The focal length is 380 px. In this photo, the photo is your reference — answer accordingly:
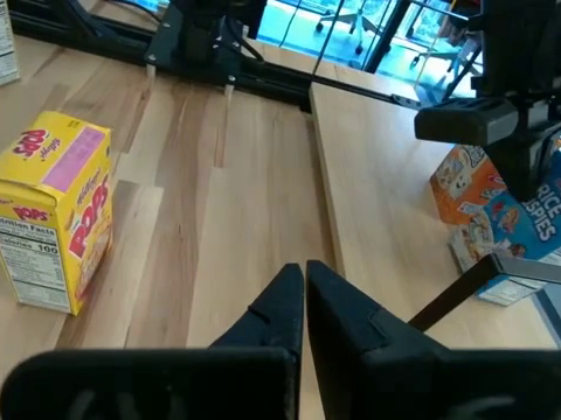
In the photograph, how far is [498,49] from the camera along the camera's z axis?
10.19 inches

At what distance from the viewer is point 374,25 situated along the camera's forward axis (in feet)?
10.651

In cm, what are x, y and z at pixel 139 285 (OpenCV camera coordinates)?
(-11.4, 6.1, 30.2)

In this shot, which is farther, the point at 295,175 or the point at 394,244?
the point at 295,175

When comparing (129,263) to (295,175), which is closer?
(129,263)

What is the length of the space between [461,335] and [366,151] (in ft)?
0.754

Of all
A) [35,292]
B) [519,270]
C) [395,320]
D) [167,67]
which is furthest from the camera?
[167,67]

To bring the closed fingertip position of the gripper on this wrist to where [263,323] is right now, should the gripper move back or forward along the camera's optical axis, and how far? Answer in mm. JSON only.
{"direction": "back", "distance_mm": 42}

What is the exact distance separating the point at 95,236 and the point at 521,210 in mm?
336

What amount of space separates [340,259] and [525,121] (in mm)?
169

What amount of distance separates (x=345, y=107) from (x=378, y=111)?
0.053m

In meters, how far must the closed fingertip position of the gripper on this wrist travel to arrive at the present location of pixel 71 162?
0.163

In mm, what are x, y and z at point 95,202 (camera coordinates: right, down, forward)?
(-121, -5, 243)

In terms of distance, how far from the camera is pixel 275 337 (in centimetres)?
6.2

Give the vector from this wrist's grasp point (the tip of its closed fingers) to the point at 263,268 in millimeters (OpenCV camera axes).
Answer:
(-23, 36, 242)

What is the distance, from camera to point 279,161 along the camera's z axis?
0.467m

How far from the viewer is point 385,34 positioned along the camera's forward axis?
2.704 m

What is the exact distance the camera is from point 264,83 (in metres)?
0.545

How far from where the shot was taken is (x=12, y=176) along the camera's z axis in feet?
0.611

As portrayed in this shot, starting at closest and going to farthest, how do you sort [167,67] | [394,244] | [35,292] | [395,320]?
1. [395,320]
2. [35,292]
3. [394,244]
4. [167,67]

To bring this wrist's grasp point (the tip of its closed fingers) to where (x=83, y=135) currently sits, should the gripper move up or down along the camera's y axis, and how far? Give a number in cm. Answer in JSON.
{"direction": "up", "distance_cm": 6.3}

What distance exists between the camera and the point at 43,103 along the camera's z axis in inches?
15.99

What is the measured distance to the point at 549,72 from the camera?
247 mm

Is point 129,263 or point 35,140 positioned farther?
point 129,263

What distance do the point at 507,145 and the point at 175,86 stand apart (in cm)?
39.8

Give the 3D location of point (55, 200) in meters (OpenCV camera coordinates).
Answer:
(-0.116, -0.005, 0.190)

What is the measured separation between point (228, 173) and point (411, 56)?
3555 millimetres
